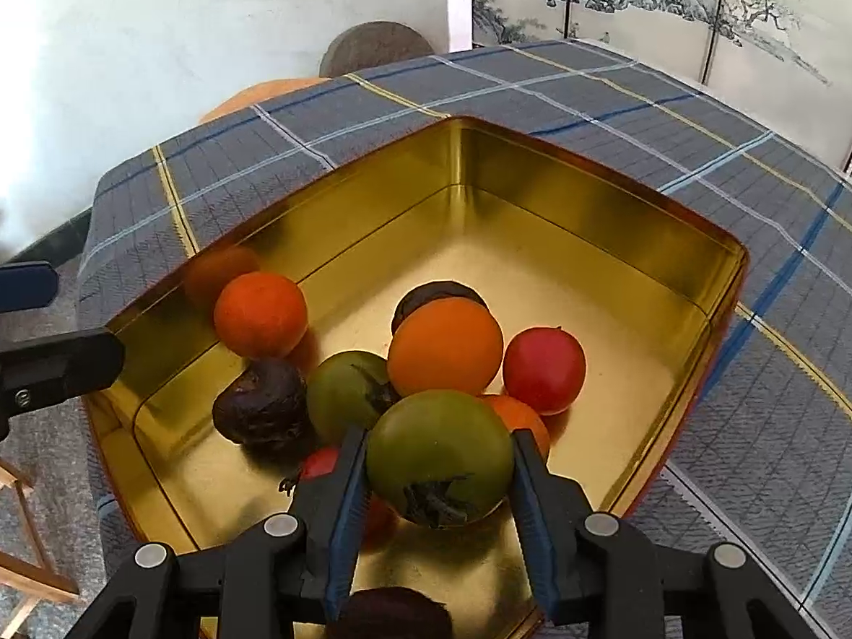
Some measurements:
(1) If a push sent the red tomato at (x=542, y=359) sliding toward the orange at (x=261, y=310), which direction would it head from the camera's viewpoint, left or right?
(a) left
(b) right
Solution: (a) left
(2) Suppose a gust pushed the orange at (x=261, y=310) rightward in the camera's view. Would that bring it nearer to the green fruit at (x=442, y=448) side to side?
(a) yes
(b) no
Solution: (a) yes
(3) Which would a lidar pulse from the camera bounce back from later: the green fruit at (x=442, y=448) or the orange at (x=261, y=310)?
(a) the orange
(b) the green fruit
Solution: (a) the orange
